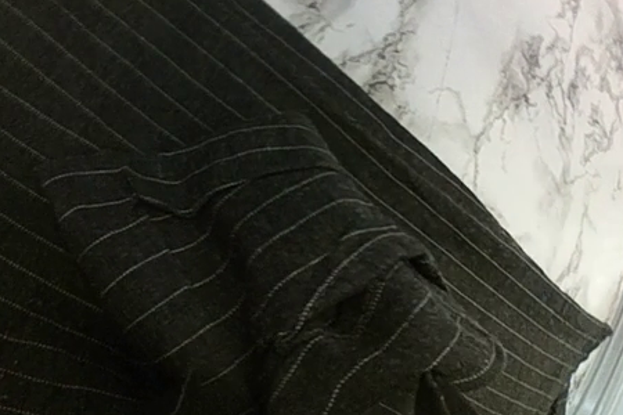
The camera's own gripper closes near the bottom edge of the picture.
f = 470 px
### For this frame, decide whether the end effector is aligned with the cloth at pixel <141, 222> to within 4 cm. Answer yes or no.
No

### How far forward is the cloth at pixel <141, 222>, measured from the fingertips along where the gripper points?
6.0 cm

